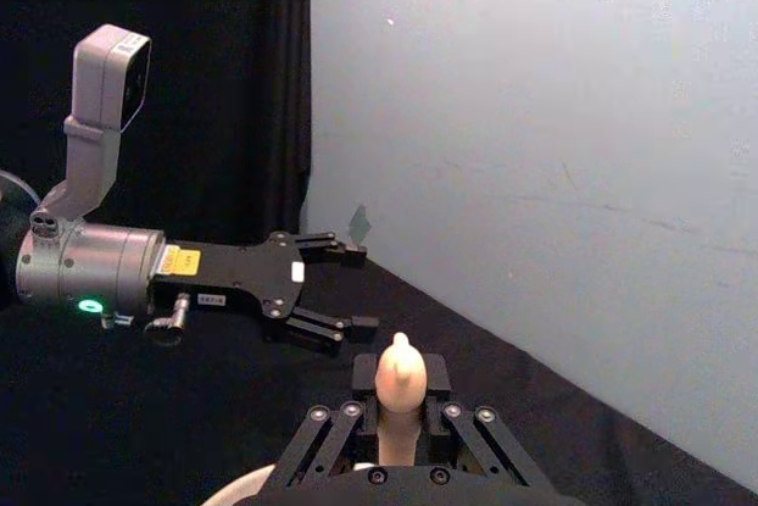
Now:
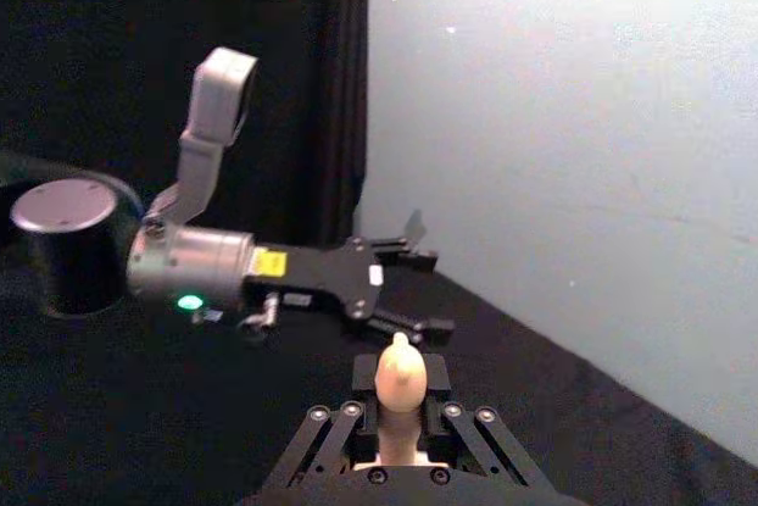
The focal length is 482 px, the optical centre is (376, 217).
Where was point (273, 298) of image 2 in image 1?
[184, 298]
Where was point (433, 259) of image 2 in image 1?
[361, 253]
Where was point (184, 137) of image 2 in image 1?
[68, 122]
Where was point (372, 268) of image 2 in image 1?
[294, 265]
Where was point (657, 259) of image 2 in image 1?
[589, 247]
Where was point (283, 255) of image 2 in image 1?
[197, 253]
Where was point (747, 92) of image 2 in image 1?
[667, 80]
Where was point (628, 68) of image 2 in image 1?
[558, 58]
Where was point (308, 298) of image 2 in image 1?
[224, 297]
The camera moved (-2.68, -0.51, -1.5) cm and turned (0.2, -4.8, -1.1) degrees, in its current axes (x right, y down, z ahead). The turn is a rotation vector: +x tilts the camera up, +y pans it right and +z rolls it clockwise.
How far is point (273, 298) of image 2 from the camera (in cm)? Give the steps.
Same point in image 1: (184, 298)
Lens distortion: small
With the camera's turn undone = (184, 298) rotated by (-0.2, 4.8, 1.1) degrees = (228, 294)
Parallax in x = 228 - 273 = -45 px
Pixels from centre = 228 - 376 = -148 px
Depth = (focal length * move right - pixels from centre * move ahead) / parallax = (482 * (-2.68) - (-148) * (-1.5)) / (-45) = (-1291.76 - 222) / (-45) = -1513.76 / (-45) = 33.6 cm
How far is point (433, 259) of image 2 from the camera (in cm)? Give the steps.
Same point in image 1: (361, 253)
Lens distortion: small
With the camera's turn undone = (361, 253) rotated by (-0.2, 4.8, 1.1) degrees = (401, 255)
Parallax in x = 401 - 433 = -32 px
Pixels from centre = 401 - 376 = 25 px
Depth = (focal length * move right - pixels from centre * move ahead) / parallax = (482 * (-2.68) - 25 * (-1.5)) / (-32) = (-1291.76 - (-37.5)) / (-32) = -1254.26 / (-32) = 39.2 cm
